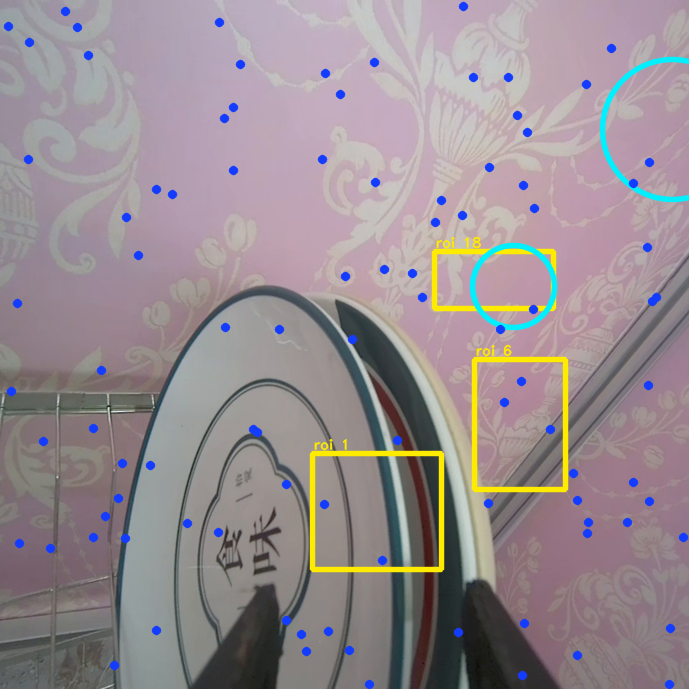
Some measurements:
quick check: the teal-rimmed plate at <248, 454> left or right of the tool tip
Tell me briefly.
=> Pretty sure it's left.
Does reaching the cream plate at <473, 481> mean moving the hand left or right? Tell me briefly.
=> Should be right.
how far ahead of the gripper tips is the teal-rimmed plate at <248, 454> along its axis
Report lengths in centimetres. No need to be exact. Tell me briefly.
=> The teal-rimmed plate at <248, 454> is 8 centimeters ahead.
